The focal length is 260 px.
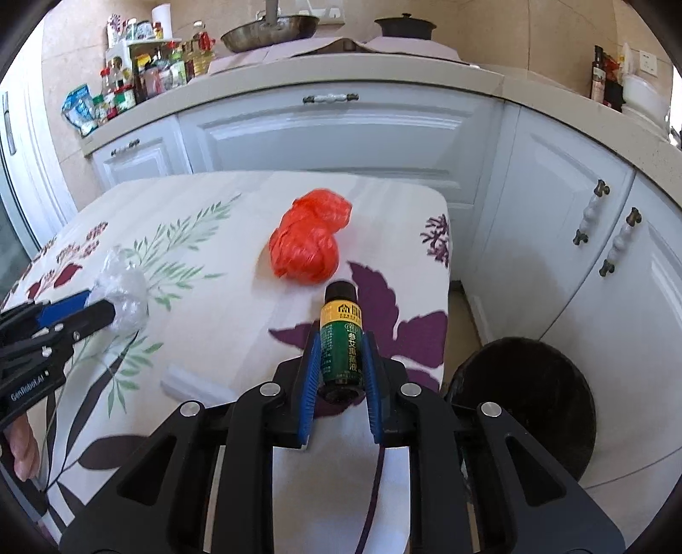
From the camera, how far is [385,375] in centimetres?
8.7

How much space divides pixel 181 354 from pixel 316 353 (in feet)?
0.35

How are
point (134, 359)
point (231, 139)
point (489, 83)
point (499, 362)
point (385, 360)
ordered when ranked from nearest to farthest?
1. point (385, 360)
2. point (134, 359)
3. point (499, 362)
4. point (489, 83)
5. point (231, 139)

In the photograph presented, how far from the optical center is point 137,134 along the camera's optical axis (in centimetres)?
46.6

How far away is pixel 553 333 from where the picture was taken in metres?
0.38

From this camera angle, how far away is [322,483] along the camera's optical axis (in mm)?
93

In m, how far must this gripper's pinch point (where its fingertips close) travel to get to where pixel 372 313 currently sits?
0.04

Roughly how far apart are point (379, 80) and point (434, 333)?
20.80 inches

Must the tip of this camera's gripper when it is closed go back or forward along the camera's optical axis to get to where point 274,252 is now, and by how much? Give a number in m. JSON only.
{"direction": "forward", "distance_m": 0.040}

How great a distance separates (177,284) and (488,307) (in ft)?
2.42

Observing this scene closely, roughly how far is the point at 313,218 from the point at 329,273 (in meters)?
0.04

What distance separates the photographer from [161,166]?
545mm

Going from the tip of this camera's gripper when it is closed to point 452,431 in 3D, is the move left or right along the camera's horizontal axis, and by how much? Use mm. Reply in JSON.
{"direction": "right", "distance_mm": 28}

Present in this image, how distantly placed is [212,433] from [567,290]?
52.1 cm

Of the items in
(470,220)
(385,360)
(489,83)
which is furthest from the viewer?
(470,220)

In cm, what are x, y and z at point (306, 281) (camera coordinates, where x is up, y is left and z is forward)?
(-0.4, 2.4, 17.5)

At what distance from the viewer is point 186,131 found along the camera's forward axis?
0.50 m

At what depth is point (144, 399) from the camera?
11.8 centimetres

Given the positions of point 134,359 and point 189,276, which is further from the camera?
point 189,276

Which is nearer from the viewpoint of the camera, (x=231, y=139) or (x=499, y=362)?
(x=499, y=362)

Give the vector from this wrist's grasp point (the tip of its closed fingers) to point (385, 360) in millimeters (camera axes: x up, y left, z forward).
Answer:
(3, -15, -32)

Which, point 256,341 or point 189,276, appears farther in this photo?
point 189,276

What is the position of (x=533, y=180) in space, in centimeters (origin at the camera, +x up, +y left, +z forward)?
(19.5, -39.7, 41.7)

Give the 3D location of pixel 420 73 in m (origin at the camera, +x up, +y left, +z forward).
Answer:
(0.417, -0.163, 0.410)

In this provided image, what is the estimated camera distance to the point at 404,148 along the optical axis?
0.55 m

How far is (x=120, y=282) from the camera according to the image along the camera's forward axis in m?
0.14

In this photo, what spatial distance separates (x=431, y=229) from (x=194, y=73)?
3.081 ft
